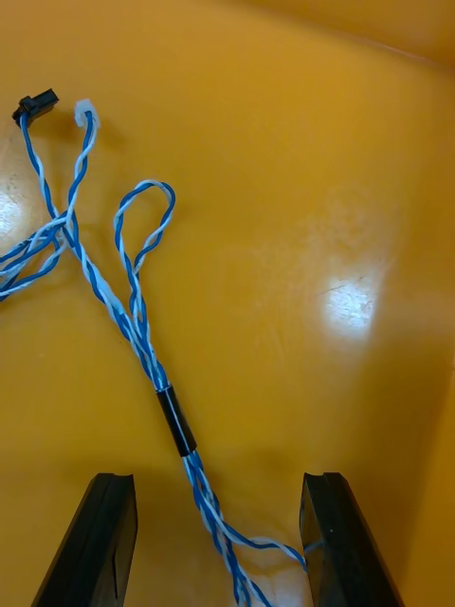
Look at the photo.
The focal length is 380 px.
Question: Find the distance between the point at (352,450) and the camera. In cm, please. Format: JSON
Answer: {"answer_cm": 11.8}

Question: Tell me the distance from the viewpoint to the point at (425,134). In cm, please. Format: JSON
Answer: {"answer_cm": 12.2}

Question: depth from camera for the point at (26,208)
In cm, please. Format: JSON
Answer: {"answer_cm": 10.5}

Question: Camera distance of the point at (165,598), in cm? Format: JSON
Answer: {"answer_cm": 11.0}

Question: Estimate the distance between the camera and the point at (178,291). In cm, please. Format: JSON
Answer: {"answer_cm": 11.1}

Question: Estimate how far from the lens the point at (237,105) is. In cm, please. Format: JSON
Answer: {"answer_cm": 11.4}

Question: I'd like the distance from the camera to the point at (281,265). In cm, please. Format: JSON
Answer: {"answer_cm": 11.6}

